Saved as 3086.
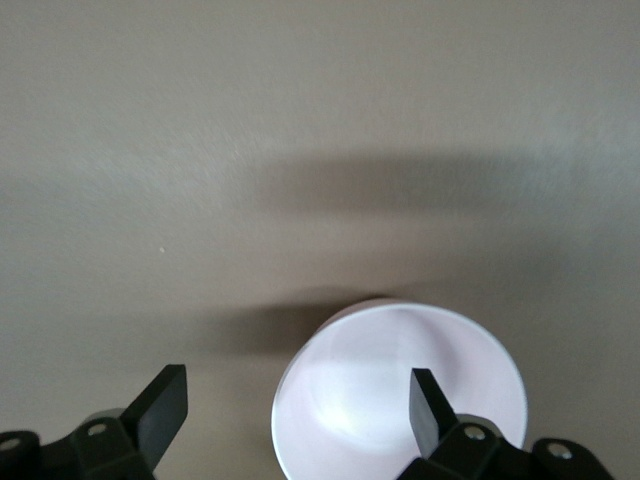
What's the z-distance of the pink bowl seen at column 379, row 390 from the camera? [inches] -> 8.6 inches.
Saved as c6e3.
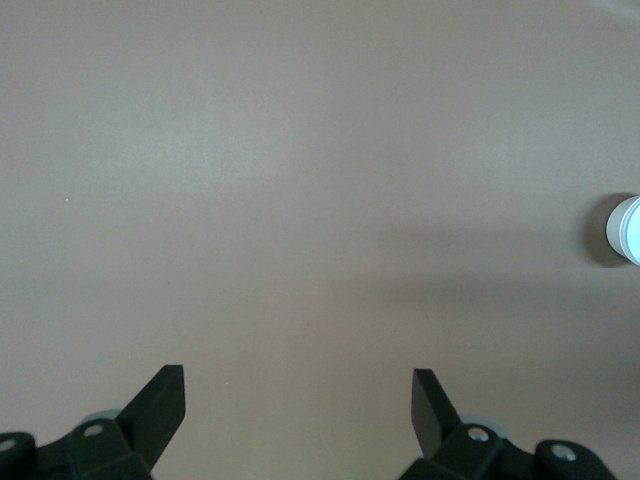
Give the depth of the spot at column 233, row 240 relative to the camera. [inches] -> 24.4 inches.
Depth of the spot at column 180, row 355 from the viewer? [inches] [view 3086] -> 8.6 inches.
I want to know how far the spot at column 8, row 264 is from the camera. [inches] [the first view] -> 8.2 inches.
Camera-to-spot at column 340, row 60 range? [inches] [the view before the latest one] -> 7.7 inches.
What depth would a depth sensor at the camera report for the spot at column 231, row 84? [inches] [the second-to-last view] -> 7.7 inches.
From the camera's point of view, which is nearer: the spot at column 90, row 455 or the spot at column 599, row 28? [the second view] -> The spot at column 90, row 455.
